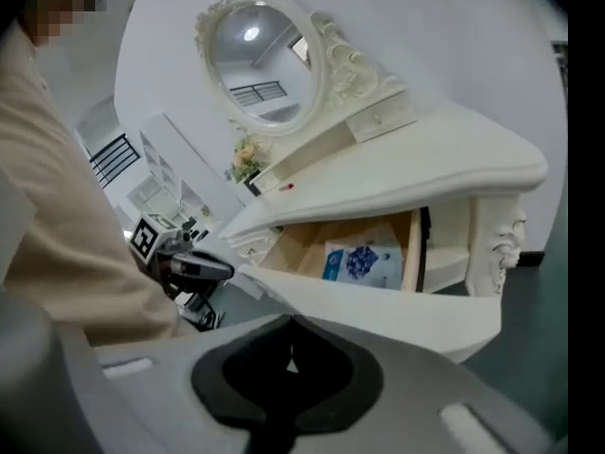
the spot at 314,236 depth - 45 cm
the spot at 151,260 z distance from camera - 22 cm
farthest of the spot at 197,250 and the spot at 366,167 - the spot at 197,250
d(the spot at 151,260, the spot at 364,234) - 41 cm
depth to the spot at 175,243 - 25 cm
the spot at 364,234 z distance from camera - 31 cm
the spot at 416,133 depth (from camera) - 22 cm
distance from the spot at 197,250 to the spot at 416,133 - 49 cm
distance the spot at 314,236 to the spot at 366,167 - 25 cm
